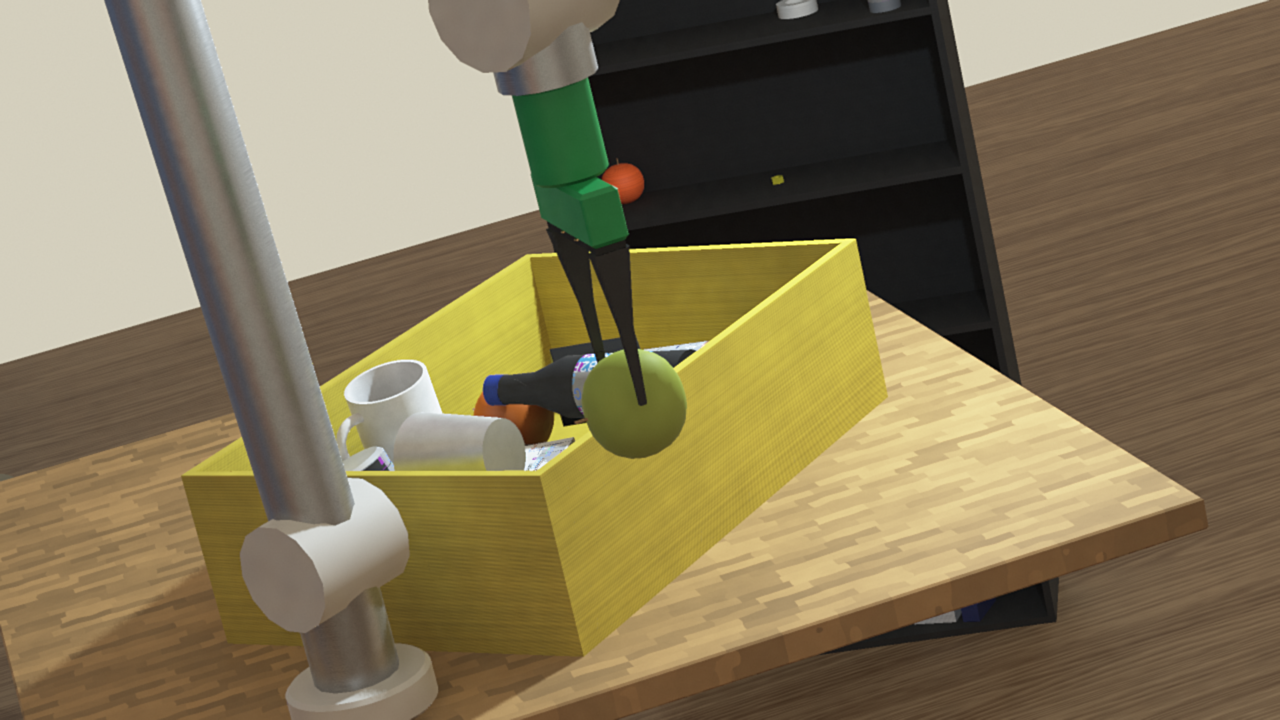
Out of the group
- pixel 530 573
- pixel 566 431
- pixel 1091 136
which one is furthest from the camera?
pixel 1091 136

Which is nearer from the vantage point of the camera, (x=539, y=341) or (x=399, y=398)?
(x=399, y=398)

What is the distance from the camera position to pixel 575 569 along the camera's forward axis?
2687 mm

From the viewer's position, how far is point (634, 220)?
460.3 centimetres

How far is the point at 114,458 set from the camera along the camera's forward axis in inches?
139.63

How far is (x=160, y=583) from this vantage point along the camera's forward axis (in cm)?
311.1

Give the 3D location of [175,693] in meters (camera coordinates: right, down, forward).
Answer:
(-0.419, 0.301, 2.821)

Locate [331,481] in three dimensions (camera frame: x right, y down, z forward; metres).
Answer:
(-0.257, 0.101, 2.601)

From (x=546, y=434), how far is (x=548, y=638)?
0.393 meters

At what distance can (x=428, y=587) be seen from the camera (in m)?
2.757

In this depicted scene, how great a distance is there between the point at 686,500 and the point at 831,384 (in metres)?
0.291

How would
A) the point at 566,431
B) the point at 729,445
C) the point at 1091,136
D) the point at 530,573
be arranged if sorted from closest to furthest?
the point at 530,573
the point at 729,445
the point at 566,431
the point at 1091,136

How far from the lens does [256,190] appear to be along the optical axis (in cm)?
255.3

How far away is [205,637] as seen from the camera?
2940 millimetres

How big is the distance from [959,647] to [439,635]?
2.040 meters

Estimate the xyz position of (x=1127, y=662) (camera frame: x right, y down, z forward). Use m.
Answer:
(0.704, 0.437, 4.515)

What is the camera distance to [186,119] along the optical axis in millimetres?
2506

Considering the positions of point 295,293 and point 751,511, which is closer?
point 751,511

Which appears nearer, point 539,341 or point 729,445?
point 729,445

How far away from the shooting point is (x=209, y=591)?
10.032 ft

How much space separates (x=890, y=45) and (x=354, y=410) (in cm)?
184.9

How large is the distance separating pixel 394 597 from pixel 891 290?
6.798ft

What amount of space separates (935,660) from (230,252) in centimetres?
233.1
